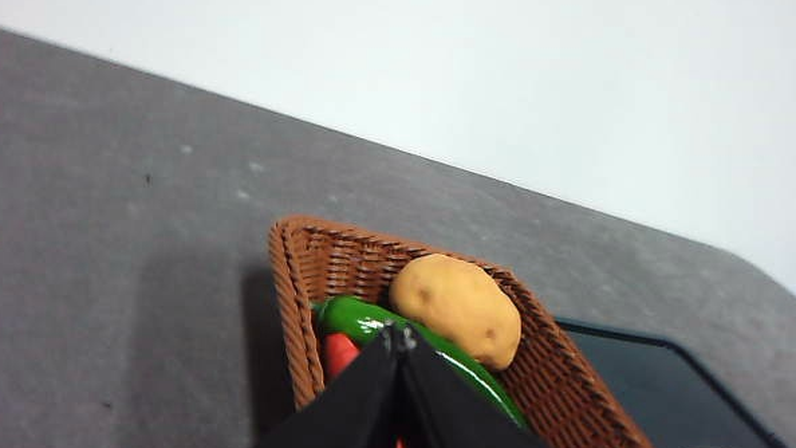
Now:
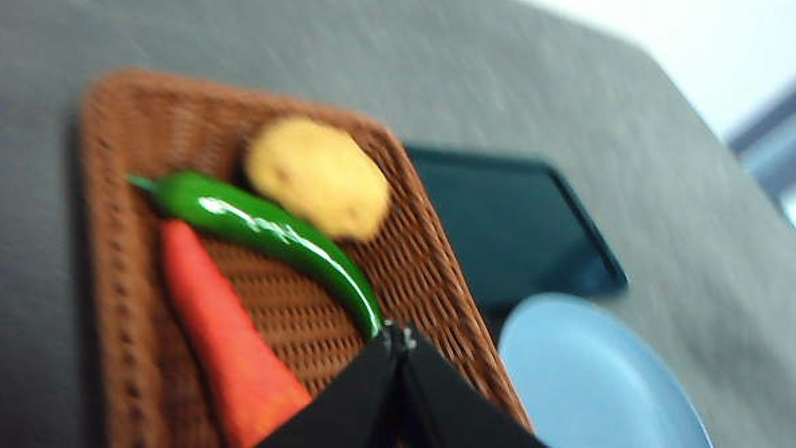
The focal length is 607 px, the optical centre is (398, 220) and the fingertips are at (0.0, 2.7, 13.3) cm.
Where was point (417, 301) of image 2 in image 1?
[566, 422]
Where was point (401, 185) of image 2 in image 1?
[532, 319]
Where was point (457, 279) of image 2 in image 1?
[606, 396]
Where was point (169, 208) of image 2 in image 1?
[331, 325]
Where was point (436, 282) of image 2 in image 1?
[584, 401]
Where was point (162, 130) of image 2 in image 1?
[324, 267]
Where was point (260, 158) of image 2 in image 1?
[405, 284]
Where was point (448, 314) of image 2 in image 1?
[603, 430]
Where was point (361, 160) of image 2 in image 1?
[494, 285]
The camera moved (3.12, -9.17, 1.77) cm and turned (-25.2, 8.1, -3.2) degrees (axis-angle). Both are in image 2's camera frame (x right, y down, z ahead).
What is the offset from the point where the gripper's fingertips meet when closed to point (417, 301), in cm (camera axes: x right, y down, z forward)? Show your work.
In image 1: (566, 422)
Lens distortion: small
Corrected for the turn = (566, 422) rotated by (25.2, -8.1, 3.2) degrees = (466, 152)
Disparity in y = 152 - 301 = -149 px
Pixels from centre = 152 - 220 = -68 px
Depth = (focal length * move down - pixels from centre * move ahead) / disparity = (607 * (-9.17) - (-68) * 1.77) / (-149) = (-5566.19 - (-120.36)) / (-149) = -5445.83 / (-149) = 36.5 cm
Right of the camera = (x - centre x) * depth / focal length = (417 - 398) * 36.5 / 607 = 1.1 cm
Down from the camera = (y - centre y) * depth / focal length = (301 - 220) * 36.5 / 607 = 4.9 cm
Offset = (right, down, depth) - fingertips = (1.1, 4.9, 36.5) - (0.0, 2.7, 13.3) = (1.1, 2.2, 23.2) cm
Between the fingers? no
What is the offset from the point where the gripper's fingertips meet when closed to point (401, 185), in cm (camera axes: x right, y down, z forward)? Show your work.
In image 1: (532, 319)
Lens distortion: small
Corrected for the turn = (532, 319) rotated by (25.2, -8.1, 3.2) degrees = (447, 52)
Disparity in y = 52 - 185 = -133 px
Pixels from centre = 52 - 220 = -168 px
Depth = (focal length * move down - pixels from centre * move ahead) / disparity = (607 * (-9.17) - (-168) * 1.77) / (-133) = (-5566.19 - (-297.36)) / (-133) = -5268.83 / (-133) = 39.6 cm
Right of the camera = (x - centre x) * depth / focal length = (401 - 398) * 39.6 / 607 = 0.2 cm
Down from the camera = (y - centre y) * depth / focal length = (185 - 220) * 39.6 / 607 = -2.3 cm
Offset = (right, down, depth) - fingertips = (0.2, -2.3, 39.6) - (0.0, 2.7, 13.3) = (0.2, -5.0, 26.3) cm
Between the fingers? no
